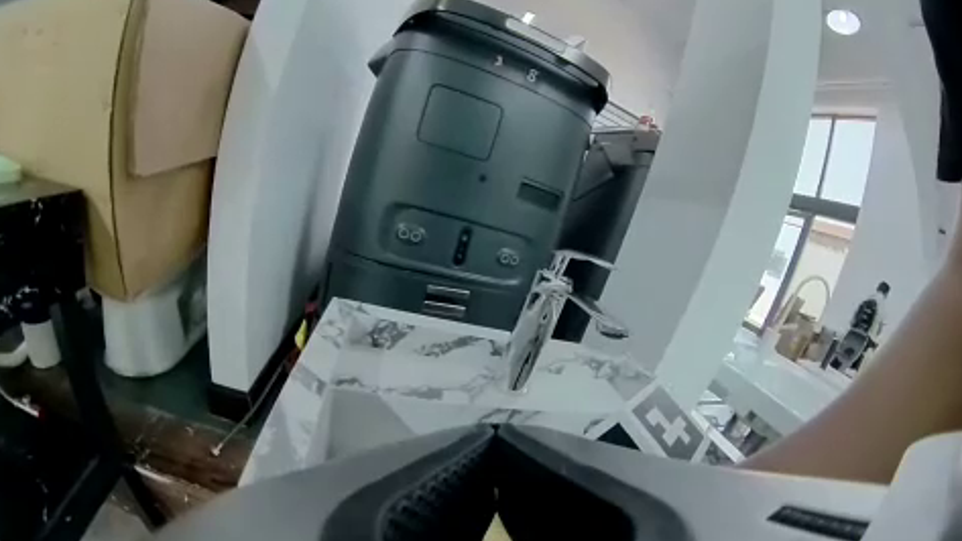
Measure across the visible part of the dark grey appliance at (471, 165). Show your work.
Physical span: about 49.7 cm
Endpoints: (359, 141), (572, 188)
Apparent span = sqrt((572 - 359)^2 + (188 - 141)^2) = 218 px
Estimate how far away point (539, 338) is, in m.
0.332
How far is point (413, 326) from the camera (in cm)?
34.7
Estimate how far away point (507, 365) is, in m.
0.350
